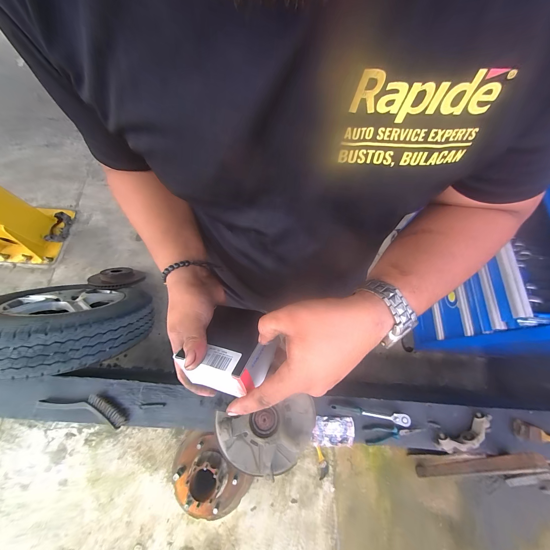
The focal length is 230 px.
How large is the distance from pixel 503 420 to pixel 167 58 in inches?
49.29

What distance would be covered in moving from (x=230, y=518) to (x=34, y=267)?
5.854 ft

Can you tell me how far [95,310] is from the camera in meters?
0.924

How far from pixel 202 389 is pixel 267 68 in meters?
0.306

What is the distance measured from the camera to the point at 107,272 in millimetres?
1266

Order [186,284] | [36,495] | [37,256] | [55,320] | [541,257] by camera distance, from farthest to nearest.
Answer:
[37,256] → [36,495] → [55,320] → [541,257] → [186,284]

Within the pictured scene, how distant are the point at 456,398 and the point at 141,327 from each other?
1.529 metres

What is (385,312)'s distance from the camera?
0.666 ft

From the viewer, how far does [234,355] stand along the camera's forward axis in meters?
0.240

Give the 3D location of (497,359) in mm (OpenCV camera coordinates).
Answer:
(1113, 421, 1169)

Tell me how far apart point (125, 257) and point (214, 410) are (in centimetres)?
117.2

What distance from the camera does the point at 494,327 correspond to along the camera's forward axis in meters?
0.697

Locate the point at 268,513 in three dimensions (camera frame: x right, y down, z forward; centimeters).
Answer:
(-2.9, 110.6, 108.3)

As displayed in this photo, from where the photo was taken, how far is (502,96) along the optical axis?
140 mm

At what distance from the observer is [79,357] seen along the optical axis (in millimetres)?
824

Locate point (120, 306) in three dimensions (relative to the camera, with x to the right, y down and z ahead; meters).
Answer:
(-0.657, 0.133, 0.997)

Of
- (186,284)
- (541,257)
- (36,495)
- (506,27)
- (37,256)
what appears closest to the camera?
(506,27)

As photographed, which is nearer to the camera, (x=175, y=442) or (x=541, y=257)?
(x=541, y=257)

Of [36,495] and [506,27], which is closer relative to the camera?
[506,27]

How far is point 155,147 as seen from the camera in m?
0.196

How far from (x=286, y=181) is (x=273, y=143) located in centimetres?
3.6

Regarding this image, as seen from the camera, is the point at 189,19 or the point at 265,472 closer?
the point at 189,19

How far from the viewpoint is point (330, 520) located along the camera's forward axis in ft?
3.560
